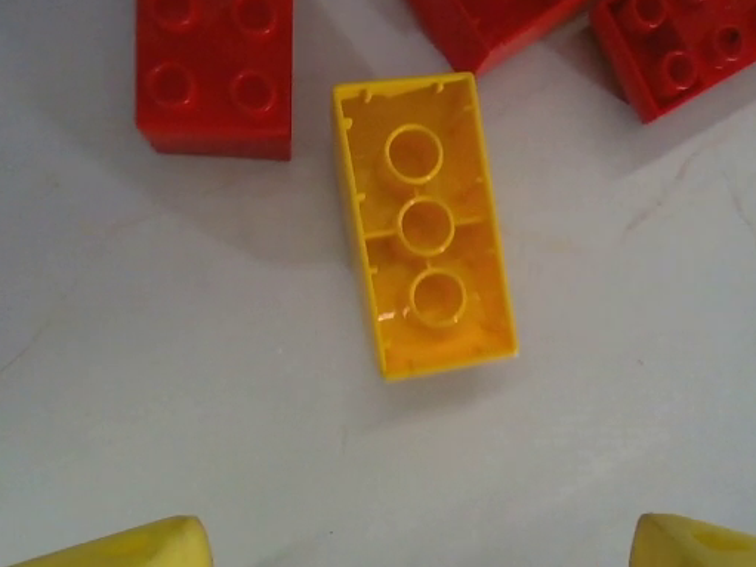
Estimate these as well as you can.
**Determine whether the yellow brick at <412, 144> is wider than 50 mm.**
no

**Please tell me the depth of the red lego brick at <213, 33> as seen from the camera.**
about 119 mm

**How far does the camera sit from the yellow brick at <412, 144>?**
about 128 mm

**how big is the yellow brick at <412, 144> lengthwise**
about 63 mm

